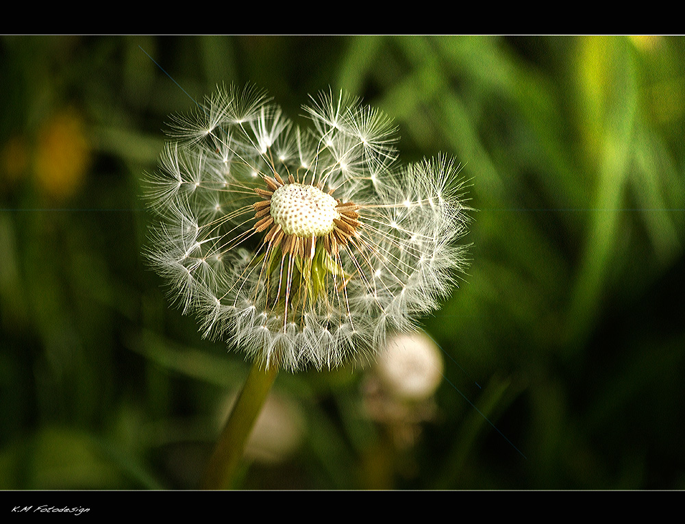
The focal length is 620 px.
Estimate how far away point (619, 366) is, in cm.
11.1
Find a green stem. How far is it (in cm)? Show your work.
Position in the image: (238, 428)
Endpoints: (211, 488), (272, 365)
Apparent size = √((272 − 211)² + (488 − 365)²) = 137 px
True size ≈ 1.8 cm
Depth = focal length × true size / apparent size = 620 × 1.8 / 137 = 8.1 cm
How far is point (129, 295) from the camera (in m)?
0.108
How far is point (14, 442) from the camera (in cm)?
10.1
